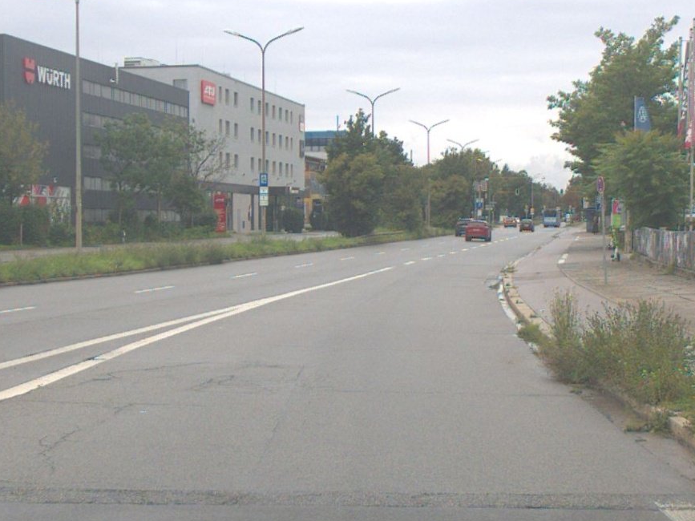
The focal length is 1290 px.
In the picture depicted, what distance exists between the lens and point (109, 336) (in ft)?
61.5

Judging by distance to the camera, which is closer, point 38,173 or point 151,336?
point 151,336

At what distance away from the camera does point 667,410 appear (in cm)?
1115

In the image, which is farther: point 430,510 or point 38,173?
point 38,173

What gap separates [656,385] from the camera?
11715 mm

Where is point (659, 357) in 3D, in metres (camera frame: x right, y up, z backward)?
(3.07, -0.90, -12.80)

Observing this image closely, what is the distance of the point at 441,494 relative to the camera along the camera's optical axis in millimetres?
7850

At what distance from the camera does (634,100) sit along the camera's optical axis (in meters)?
62.4

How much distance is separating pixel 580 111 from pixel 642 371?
190ft

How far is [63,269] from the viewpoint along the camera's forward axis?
3606cm

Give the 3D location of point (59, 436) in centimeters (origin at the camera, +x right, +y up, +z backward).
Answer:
(-221, -129, -994)

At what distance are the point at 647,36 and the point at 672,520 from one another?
221 feet

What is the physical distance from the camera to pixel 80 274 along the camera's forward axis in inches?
1454

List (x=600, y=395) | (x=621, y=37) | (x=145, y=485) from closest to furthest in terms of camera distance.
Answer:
(x=145, y=485) → (x=600, y=395) → (x=621, y=37)

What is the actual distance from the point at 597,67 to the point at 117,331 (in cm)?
5407

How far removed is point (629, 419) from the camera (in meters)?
11.2

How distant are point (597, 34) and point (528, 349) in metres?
56.8

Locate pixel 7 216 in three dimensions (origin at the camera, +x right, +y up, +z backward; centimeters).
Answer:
(-1919, 236, -7280)

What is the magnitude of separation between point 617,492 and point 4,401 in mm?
6127

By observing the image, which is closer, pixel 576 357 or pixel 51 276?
pixel 576 357

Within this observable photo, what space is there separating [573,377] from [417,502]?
7.27 m

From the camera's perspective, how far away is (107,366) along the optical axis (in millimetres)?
14941

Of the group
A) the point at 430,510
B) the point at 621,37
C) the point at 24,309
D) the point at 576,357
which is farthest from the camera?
the point at 621,37
